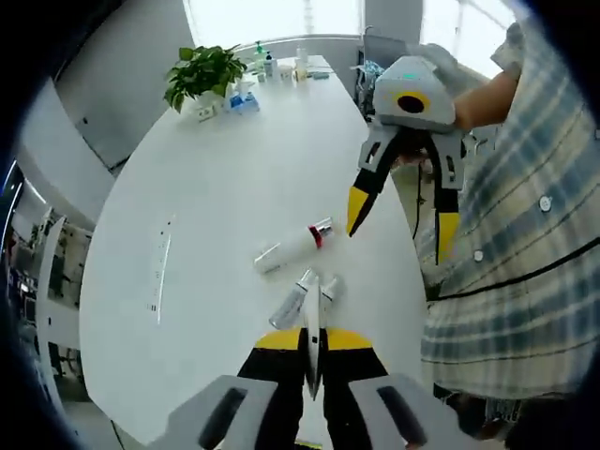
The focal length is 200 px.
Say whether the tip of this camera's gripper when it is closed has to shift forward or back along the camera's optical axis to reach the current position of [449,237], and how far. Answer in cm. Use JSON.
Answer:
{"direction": "forward", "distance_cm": 2.4}

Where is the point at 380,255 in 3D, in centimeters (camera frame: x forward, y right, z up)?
(36.1, 13.5, -3.3)

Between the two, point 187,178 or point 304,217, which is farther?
point 187,178

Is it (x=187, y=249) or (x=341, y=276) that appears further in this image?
(x=187, y=249)

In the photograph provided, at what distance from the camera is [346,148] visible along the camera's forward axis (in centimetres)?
49.7

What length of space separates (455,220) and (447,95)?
0.11m

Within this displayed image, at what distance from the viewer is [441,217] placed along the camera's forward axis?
0.15 meters

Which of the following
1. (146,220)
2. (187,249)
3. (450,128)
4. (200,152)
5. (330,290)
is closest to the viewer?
(450,128)

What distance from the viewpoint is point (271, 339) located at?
0.09m

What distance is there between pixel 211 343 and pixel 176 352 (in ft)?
0.33

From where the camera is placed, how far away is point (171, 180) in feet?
1.68

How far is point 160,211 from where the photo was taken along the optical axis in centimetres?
45.9

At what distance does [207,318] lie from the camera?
33.0cm

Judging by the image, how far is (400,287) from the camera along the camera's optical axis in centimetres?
33.1

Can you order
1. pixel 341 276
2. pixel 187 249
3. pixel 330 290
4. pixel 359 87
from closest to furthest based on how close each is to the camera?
pixel 330 290 → pixel 341 276 → pixel 187 249 → pixel 359 87

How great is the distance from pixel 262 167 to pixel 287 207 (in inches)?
6.04

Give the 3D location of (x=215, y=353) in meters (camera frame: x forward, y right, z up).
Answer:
(0.299, -0.179, -0.220)

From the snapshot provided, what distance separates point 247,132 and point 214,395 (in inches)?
26.93

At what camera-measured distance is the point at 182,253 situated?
0.40m

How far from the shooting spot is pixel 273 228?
403 millimetres

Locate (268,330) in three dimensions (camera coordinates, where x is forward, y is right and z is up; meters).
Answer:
(0.317, -0.072, -0.162)

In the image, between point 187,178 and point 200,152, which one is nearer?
point 187,178

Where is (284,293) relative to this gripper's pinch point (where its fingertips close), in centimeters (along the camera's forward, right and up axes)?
(22.0, -4.2, -5.0)

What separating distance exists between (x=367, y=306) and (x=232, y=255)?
0.908ft

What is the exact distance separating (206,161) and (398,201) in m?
0.56

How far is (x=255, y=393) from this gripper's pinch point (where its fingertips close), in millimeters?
78

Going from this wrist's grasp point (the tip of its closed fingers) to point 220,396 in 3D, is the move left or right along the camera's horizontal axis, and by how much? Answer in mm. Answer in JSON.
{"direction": "left", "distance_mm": 26}
